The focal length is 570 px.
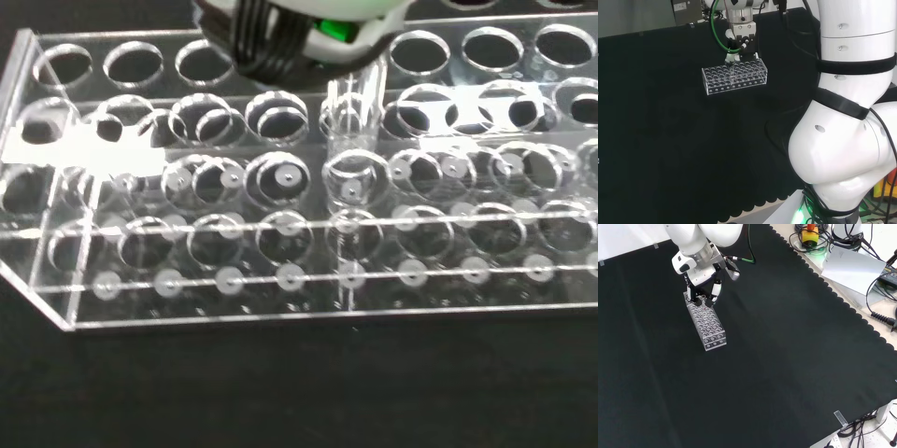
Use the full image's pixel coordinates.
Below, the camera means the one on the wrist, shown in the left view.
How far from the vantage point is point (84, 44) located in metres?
0.198

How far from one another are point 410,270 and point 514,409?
5.9 centimetres

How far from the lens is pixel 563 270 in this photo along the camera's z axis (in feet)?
0.724

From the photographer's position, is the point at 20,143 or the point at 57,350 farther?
the point at 57,350

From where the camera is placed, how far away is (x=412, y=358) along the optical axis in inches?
8.26

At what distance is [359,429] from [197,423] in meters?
0.056

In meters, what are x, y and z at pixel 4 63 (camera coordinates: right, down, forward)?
(-0.160, -0.087, 0.310)

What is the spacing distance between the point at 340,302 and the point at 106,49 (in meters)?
0.124

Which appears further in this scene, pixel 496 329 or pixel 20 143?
pixel 496 329

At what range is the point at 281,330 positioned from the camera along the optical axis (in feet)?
0.715

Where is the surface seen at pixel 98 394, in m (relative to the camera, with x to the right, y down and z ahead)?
(-0.073, 0.061, 0.208)

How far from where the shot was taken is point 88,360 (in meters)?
0.215

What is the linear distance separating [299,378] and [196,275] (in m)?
0.053

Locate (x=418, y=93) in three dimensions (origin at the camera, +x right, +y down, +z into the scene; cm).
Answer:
(3.9, -4.4, 19.2)

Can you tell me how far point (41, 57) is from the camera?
19.8 cm

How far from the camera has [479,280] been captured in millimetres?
222

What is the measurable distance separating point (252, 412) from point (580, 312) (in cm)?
12.8

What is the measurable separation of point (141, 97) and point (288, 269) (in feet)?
0.255

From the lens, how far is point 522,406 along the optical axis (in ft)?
0.653

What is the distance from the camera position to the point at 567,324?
0.215 m
